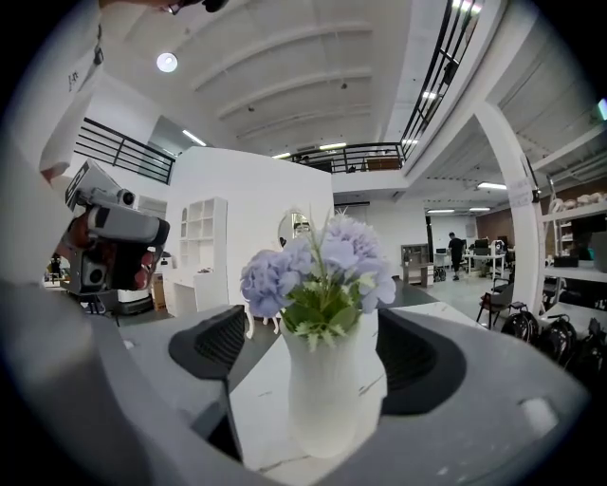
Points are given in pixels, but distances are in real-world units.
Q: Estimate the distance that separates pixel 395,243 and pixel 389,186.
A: 1.89 m.
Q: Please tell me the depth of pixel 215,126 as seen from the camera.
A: 4.34 m.
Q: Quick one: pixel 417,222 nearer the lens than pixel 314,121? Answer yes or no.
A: Yes.
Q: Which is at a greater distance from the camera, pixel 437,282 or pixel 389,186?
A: Pixel 437,282.
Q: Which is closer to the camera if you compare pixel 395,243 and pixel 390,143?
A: Pixel 390,143.
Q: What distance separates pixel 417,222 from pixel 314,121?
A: 5.48 m.
